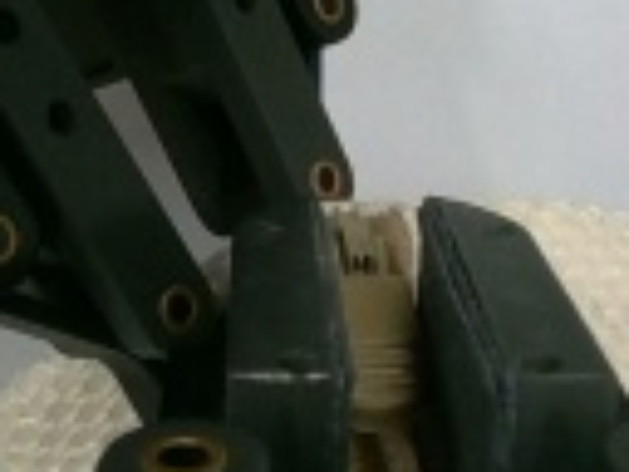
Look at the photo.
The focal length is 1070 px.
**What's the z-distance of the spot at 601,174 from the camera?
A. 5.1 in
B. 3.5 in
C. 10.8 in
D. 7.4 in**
D

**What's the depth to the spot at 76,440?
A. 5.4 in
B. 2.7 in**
A

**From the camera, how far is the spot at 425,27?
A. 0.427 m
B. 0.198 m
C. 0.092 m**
B

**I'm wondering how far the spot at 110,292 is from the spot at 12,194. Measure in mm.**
14 mm

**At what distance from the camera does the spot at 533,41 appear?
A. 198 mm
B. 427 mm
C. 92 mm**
A

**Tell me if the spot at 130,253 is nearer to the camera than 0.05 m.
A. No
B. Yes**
A

